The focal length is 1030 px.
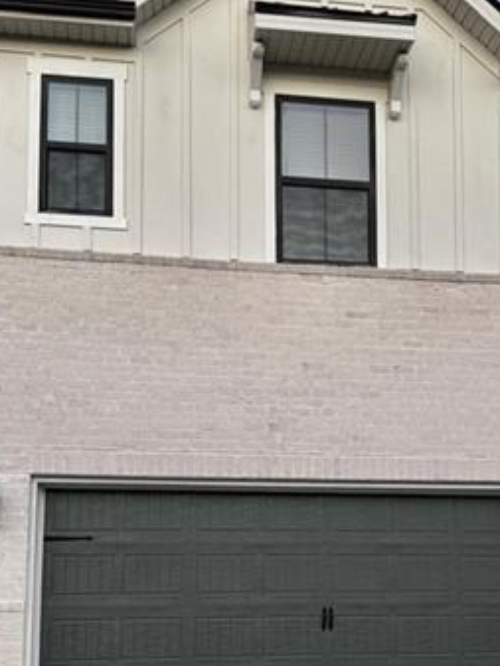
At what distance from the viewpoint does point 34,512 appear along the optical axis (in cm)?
901

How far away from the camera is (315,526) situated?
931cm

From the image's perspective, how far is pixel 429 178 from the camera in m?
10.0

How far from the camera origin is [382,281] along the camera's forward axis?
9.73 m

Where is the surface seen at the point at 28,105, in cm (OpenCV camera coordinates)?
(-197, -202, 990)

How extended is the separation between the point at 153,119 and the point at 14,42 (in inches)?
55.2

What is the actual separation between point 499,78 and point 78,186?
4.22 m

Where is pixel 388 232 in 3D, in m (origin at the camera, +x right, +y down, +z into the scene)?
(1.32, -0.95, 9.89)

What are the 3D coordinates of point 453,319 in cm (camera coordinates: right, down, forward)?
(193, -13, 969)

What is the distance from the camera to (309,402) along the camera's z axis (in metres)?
9.39

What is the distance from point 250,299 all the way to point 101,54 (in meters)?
2.64

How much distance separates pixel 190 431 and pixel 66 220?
2212mm

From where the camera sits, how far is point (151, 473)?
9081 mm

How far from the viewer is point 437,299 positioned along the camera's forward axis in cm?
972

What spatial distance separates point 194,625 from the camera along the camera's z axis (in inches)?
352

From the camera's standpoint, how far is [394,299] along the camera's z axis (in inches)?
382

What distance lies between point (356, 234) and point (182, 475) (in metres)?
2.86

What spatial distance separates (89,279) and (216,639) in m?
3.39
